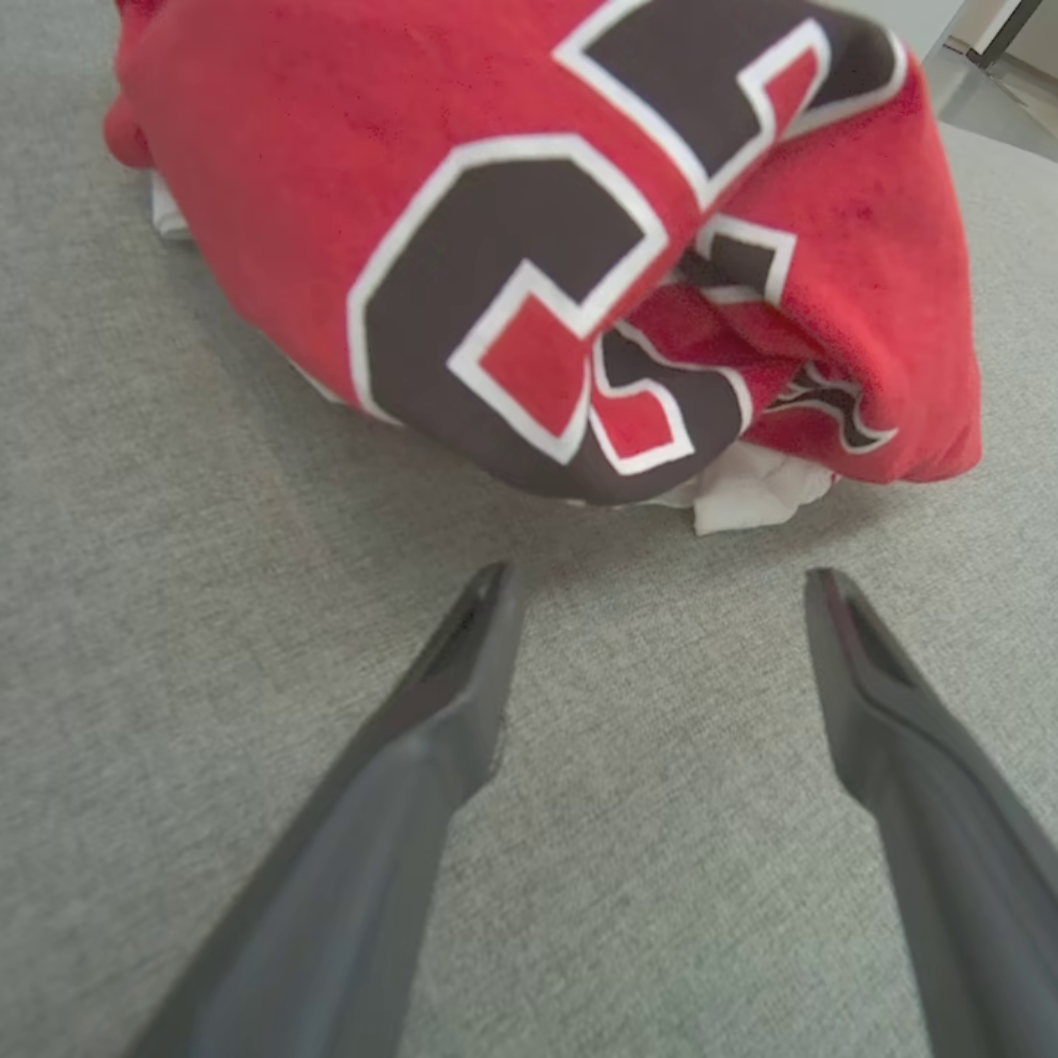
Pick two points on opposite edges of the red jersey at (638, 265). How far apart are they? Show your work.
Real size ≈ 13.9 cm
Edge pixels: (209, 265), (967, 265)
Apparent size = 967 - 209 = 758 px
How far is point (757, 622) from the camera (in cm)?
17.6
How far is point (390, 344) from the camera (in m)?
0.10
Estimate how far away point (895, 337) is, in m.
0.14
